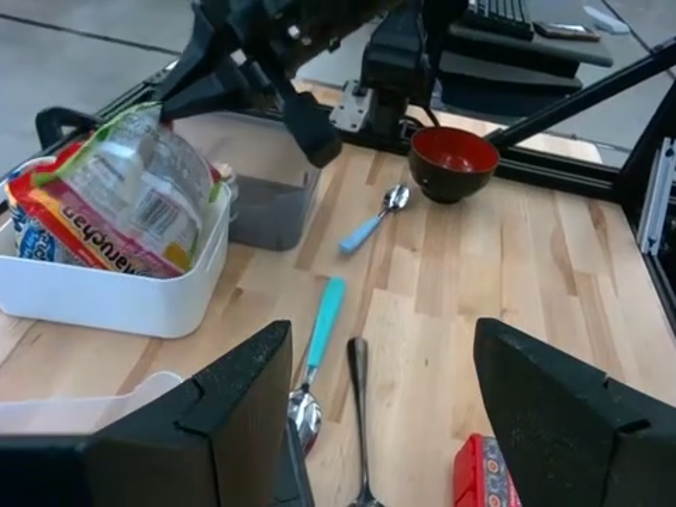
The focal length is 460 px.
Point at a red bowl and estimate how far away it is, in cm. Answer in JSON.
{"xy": [440, 175], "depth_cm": 55.0}
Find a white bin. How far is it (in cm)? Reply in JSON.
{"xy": [69, 295], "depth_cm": 36.0}
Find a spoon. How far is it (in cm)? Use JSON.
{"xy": [399, 192], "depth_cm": 58.6}
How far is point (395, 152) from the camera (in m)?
0.68
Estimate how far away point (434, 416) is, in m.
0.37
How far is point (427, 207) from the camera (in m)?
0.59
